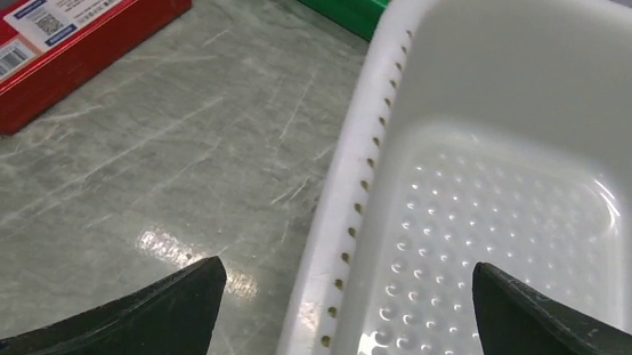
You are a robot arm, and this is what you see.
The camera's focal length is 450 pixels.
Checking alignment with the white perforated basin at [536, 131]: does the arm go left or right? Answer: right
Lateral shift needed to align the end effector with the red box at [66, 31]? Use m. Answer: left: 0.209 metres
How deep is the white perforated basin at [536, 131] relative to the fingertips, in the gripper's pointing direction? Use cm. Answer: ~21.8 centimetres
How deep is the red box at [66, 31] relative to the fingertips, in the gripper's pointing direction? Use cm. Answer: ~21.9 centimetres
